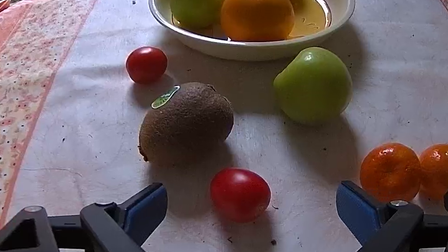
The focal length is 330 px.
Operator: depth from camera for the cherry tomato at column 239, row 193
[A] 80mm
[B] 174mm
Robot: [B]
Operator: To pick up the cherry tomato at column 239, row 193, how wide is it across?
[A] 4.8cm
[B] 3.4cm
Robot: [B]
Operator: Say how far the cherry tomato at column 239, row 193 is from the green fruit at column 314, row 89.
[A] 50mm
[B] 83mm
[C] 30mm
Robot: [B]
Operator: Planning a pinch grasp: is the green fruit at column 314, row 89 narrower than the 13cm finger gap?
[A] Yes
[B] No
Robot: [A]
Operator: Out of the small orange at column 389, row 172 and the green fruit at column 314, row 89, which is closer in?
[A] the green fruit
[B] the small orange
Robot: [B]
